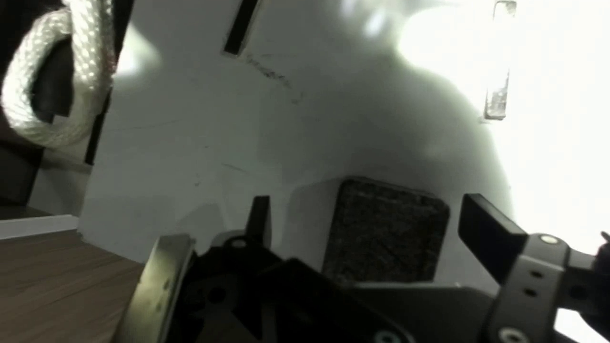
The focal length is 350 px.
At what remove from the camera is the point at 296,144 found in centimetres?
19.5

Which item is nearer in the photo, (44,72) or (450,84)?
(450,84)

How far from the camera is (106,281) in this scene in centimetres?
76.9

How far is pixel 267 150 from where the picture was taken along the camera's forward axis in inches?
7.78

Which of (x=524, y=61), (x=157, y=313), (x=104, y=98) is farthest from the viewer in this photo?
(x=104, y=98)

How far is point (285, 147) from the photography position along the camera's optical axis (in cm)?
19.6

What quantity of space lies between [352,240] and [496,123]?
0.314 feet

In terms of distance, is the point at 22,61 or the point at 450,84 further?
the point at 22,61

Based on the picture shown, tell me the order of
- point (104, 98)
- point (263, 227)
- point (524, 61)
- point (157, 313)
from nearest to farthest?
point (157, 313) < point (263, 227) < point (524, 61) < point (104, 98)

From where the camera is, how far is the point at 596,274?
10.9 centimetres

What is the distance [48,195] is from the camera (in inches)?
49.35

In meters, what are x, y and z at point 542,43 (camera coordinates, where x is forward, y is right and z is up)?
(0.178, 0.121, 0.066)

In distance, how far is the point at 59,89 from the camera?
0.941ft

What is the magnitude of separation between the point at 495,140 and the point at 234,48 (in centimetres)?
15.1

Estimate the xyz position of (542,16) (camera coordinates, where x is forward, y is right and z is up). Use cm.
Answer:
(17.9, 12.1, 7.9)

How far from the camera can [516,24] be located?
0.592 feet

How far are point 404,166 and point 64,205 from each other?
1.401 m

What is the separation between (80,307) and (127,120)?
0.585 m

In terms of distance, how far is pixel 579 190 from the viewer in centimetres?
17.2

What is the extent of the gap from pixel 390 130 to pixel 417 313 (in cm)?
11.7

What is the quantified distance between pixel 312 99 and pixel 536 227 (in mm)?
132

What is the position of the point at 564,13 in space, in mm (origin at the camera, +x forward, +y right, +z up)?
(178, 132, 80)

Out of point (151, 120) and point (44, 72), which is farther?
point (44, 72)
